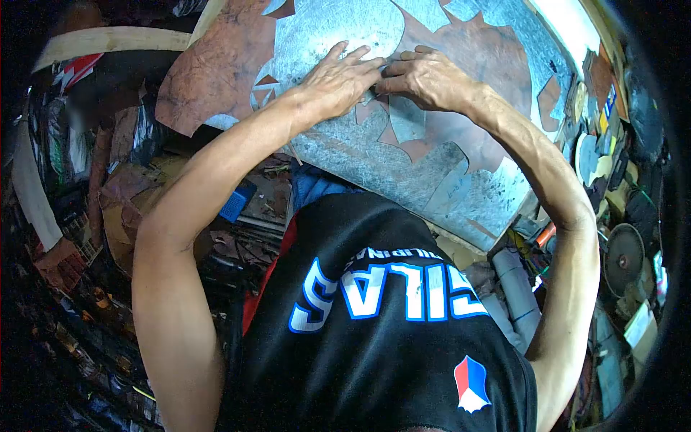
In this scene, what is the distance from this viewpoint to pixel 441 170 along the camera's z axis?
1.329 feet

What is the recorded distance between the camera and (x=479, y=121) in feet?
0.705

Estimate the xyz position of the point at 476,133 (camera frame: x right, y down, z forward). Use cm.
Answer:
(27.3, -16.4, 35.5)

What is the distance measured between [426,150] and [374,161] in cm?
10.4

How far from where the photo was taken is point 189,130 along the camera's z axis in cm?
32.4

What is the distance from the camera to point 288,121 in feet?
0.736

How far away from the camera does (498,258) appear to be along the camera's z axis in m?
1.605

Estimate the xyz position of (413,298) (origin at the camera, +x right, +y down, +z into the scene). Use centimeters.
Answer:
(7.8, 8.5, 21.0)

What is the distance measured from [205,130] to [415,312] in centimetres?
43.7

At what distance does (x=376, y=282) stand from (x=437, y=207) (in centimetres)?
30.4

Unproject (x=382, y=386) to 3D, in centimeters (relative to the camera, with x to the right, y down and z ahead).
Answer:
(4.5, 17.6, 17.6)

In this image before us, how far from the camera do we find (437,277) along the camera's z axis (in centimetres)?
22.0

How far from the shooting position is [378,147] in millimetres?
380

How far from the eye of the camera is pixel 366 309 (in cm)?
18.5

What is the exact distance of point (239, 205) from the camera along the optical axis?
1.292 meters

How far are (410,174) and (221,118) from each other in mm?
370
